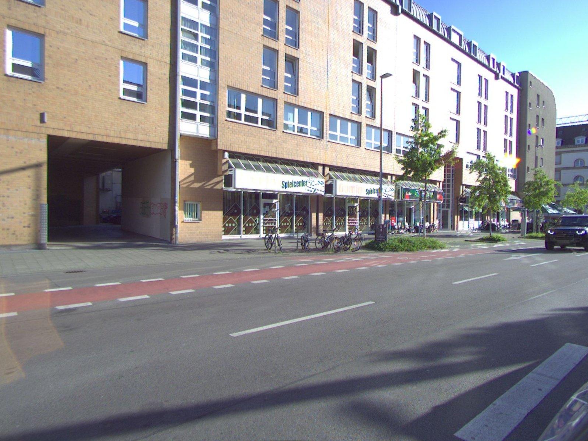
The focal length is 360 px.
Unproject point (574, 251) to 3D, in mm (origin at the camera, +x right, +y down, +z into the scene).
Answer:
(13192, 1429, 17364)

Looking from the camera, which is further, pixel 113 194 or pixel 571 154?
pixel 571 154

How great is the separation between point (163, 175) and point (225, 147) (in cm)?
342

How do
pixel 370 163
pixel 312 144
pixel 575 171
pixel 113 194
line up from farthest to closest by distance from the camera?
pixel 575 171
pixel 113 194
pixel 370 163
pixel 312 144

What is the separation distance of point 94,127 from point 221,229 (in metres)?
7.71

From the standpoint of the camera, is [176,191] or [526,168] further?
[526,168]

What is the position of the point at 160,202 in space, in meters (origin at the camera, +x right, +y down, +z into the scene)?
(-6.76, -0.86, 18.35)

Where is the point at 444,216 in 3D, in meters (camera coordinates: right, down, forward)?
(15.95, -0.39, 38.82)

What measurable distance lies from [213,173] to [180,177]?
1848mm

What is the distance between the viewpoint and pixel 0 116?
12992 mm

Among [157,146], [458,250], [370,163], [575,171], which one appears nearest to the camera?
[157,146]

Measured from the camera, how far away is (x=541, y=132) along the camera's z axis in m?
50.1

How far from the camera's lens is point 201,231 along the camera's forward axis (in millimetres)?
19034

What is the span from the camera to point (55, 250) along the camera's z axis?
13.3 m

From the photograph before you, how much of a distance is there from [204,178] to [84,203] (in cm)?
1596

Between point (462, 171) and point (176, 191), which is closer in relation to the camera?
point (176, 191)

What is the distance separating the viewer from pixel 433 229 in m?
34.4

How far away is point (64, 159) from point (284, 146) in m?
13.6

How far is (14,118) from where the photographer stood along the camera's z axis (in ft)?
43.5

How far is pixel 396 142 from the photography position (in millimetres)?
34306

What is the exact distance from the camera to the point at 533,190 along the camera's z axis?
3376 centimetres

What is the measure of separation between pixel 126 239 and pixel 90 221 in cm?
1551

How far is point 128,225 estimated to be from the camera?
22463 millimetres
